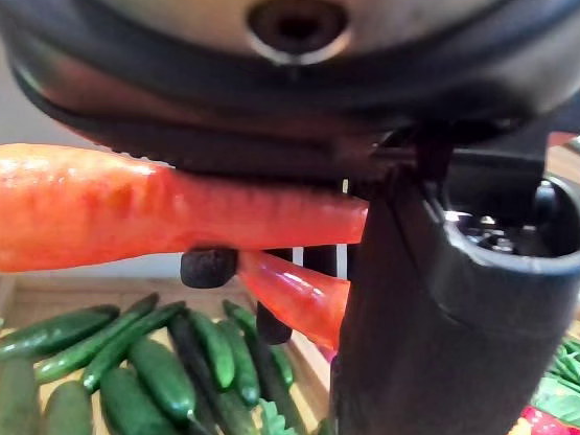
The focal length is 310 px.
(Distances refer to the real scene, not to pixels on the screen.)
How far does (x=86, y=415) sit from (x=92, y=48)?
0.417 metres

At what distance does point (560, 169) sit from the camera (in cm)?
66.2

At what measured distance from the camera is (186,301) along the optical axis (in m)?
0.576

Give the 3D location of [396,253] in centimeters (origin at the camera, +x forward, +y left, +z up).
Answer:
(5.2, -1.8, -0.6)

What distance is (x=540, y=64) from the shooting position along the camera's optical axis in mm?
43

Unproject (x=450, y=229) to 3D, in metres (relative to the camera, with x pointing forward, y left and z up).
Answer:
(0.043, -0.022, -0.002)

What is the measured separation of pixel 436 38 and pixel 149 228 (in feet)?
0.236

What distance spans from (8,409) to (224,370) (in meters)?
0.220

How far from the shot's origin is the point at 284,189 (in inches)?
3.49

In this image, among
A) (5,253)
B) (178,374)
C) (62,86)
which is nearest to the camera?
(62,86)

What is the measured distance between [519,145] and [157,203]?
0.250 feet

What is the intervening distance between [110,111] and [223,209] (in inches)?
1.42

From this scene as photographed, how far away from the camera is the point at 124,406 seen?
34.6cm

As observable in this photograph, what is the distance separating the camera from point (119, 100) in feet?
0.165

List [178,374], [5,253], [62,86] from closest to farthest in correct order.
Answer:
1. [62,86]
2. [5,253]
3. [178,374]

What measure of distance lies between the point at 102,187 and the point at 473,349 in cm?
8.3

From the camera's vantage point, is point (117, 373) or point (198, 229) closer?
point (198, 229)

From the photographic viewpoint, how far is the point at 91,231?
7.6 cm

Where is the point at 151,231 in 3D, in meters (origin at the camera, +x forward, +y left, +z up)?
(0.081, 0.036, -0.004)

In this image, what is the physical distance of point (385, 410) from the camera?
55 mm

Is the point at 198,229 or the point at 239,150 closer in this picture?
the point at 239,150

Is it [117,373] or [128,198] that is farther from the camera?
[117,373]

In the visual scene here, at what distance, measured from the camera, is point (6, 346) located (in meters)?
0.377
